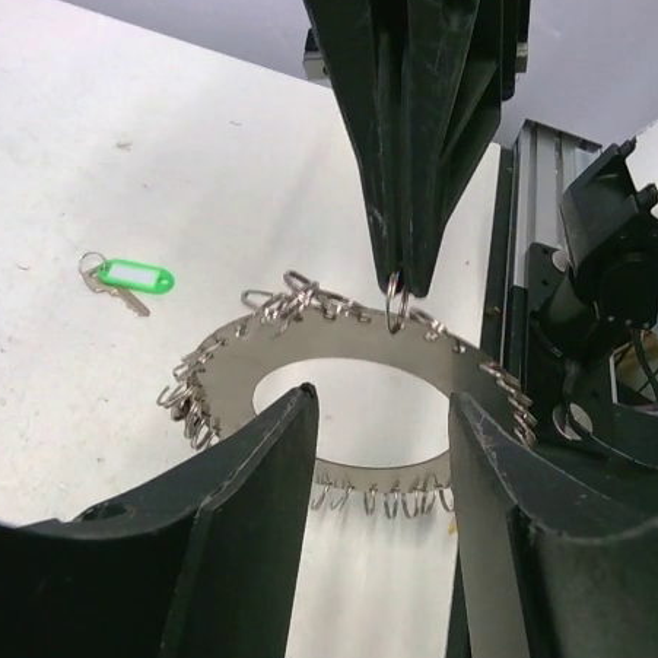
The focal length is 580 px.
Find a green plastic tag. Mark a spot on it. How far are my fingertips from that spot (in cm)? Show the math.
Where the fingertips would meet: at (378, 402), depth ≈ 14.9 cm
Green plastic tag: at (117, 272), depth ≈ 38.6 cm
Ahead = object depth − fingertip depth = 38.6 − 14.9 = 23.7 cm
Right of the fingertips ≈ -18.5 cm
Down from the fingertips ≈ -6.1 cm
Straight-line distance = √(ahead² + right² + down²) = √(23.7² + (-18.5)² + (-6.1)²) = 30.7 cm
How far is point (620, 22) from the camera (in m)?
0.552
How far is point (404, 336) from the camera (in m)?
0.190
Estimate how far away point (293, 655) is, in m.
0.281
